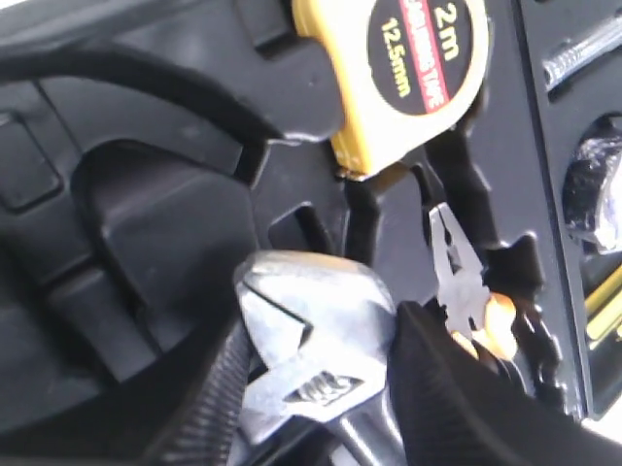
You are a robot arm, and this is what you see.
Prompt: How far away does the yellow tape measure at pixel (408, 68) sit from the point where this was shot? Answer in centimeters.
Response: The yellow tape measure at pixel (408, 68) lies at roughly 13 cm from the camera.

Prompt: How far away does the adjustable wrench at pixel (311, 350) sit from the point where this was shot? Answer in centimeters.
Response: The adjustable wrench at pixel (311, 350) lies at roughly 11 cm from the camera.

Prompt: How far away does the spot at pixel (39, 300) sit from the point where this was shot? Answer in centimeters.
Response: The spot at pixel (39, 300) lies at roughly 10 cm from the camera.

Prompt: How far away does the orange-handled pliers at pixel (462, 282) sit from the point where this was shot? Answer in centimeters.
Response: The orange-handled pliers at pixel (462, 282) lies at roughly 18 cm from the camera.

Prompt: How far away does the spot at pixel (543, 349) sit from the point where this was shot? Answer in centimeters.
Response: The spot at pixel (543, 349) lies at roughly 21 cm from the camera.

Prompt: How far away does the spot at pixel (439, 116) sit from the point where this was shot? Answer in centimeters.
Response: The spot at pixel (439, 116) lies at roughly 14 cm from the camera.

